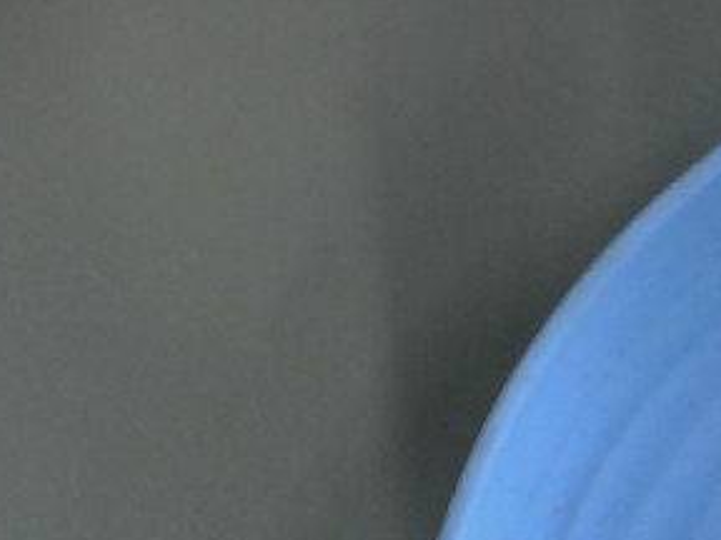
viewer distance to the spot at pixel (624, 313) - 7.0 inches
viewer distance to the spot at pixel (33, 211) - 7.2 inches
viewer distance to the spot at pixel (141, 193) - 7.3 inches
viewer distance to the spot at pixel (201, 153) - 7.3 inches
viewer distance to the spot at pixel (564, 386) - 7.0 inches
viewer distance to the spot at pixel (158, 93) - 7.3 inches
direct distance the spot at pixel (141, 193)–the spot at pixel (33, 211) - 0.7 inches
the spot at pixel (239, 88) depth from viewpoint - 7.4 inches
